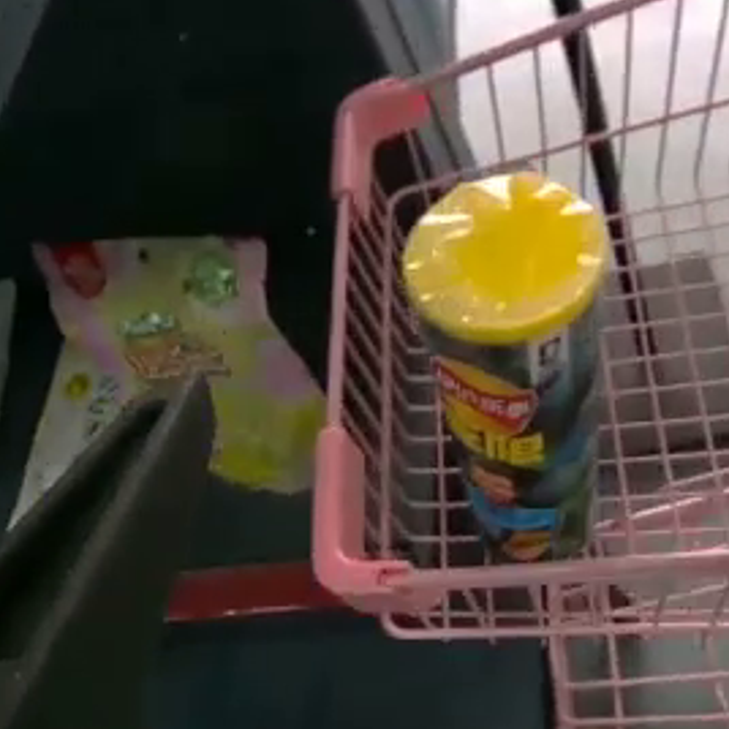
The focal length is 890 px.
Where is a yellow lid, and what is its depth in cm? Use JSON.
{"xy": [504, 246], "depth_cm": 29.9}
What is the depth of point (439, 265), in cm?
30.1
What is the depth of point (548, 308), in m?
0.285
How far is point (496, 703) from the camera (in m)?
0.942
